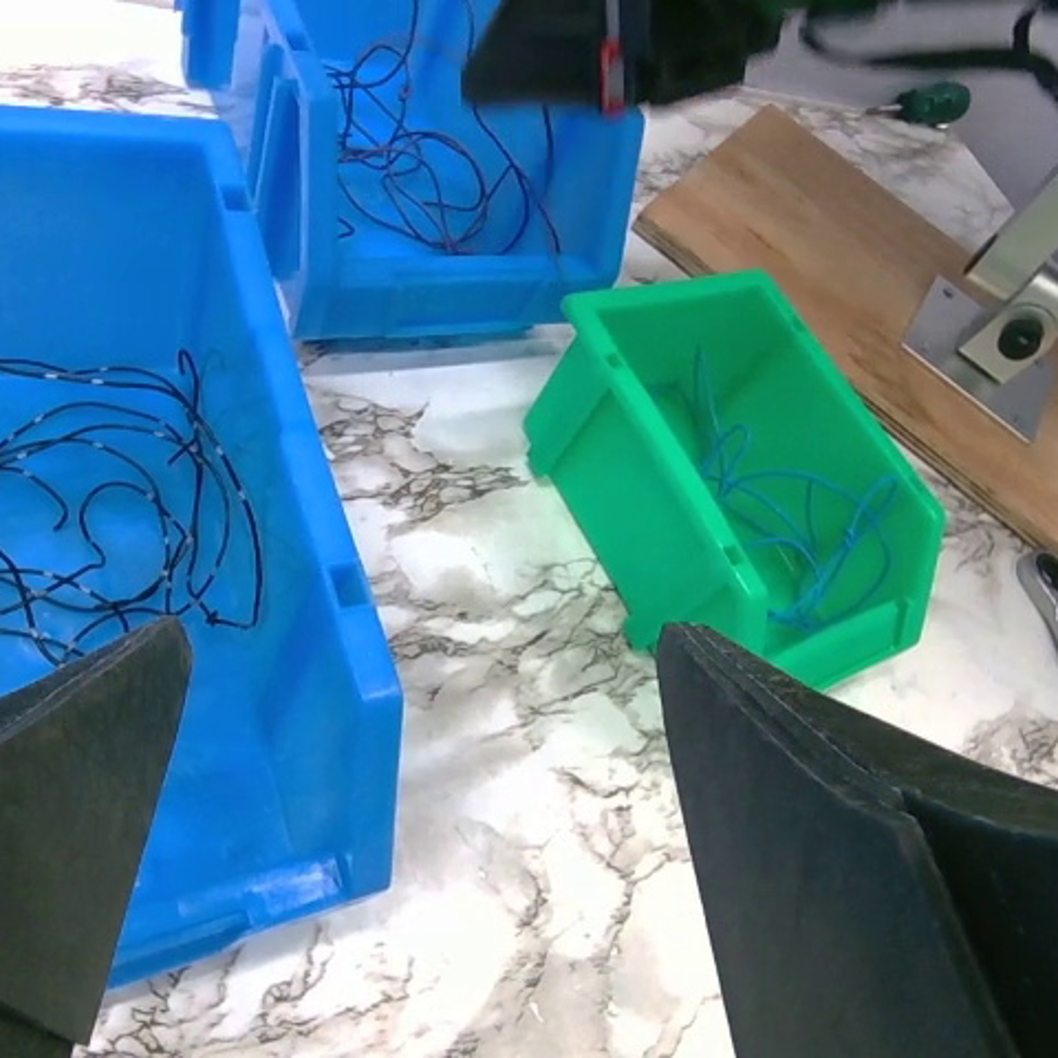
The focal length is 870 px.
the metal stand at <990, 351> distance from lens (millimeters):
525
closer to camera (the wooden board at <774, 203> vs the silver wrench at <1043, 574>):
silver wrench
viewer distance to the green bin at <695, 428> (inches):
17.5
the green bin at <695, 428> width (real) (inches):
5.2
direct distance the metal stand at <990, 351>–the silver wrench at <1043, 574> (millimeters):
144
